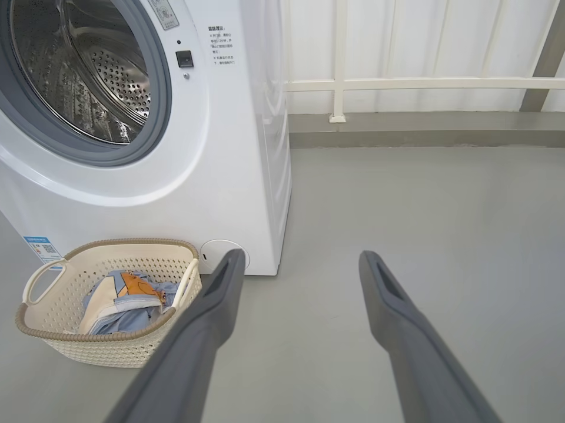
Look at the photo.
1. How far would I have to move to get from the spot at (356, 246) to the spot at (362, 110) in a straight line (cm)? Digits only.
82.6
2. Depth estimate for the spot at (356, 246), please. I need it in cm. Digits only.
71.0
3. Order the spot at (544, 400) and the spot at (554, 66) by distance to the camera: which is closest?
spot at (544, 400)
4. Guess how far the spot at (255, 169) is from the lens. I need it in cm. Digits only.
47.5
5. i need the depth for the spot at (362, 110)
I need it in cm. Digits only.
130.9
6. how far away is the spot at (386, 84) from the camera in this shot
I need it in cm. Digits only.
112.3
7. Tell me how far into the scene the spot at (173, 53) sits, measured from the camera. I need it in cm. Digits only.
40.1
8. Give the 3D distance separating the spot at (173, 53) and the spot at (386, 84). I need it in cm. Digits only.
95.2
